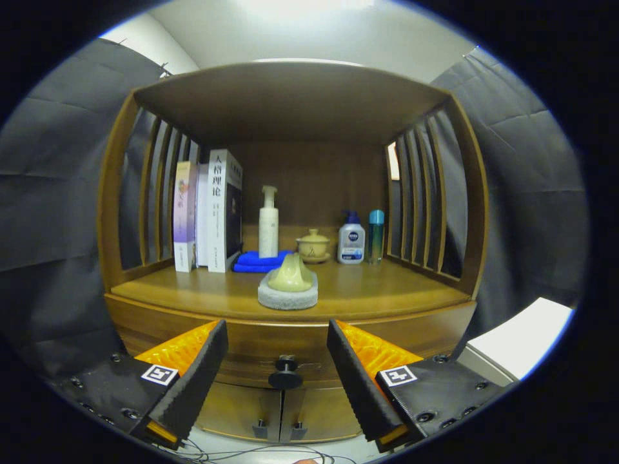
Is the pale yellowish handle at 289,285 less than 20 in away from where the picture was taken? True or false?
true
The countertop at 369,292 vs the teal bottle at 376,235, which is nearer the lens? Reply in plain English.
The countertop, it seems.
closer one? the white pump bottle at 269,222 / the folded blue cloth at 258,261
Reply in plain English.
Going with the folded blue cloth.
